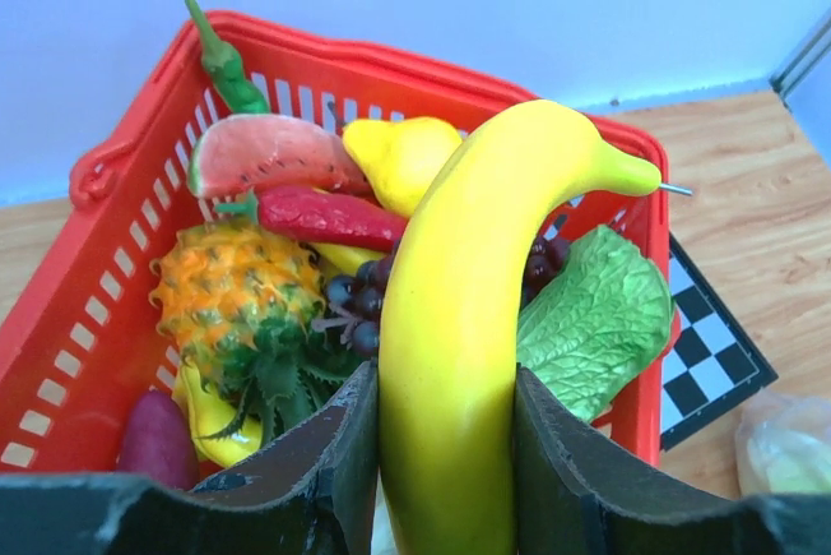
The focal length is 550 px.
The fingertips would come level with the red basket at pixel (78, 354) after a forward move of 8cm.
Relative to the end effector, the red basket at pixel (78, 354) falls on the left.
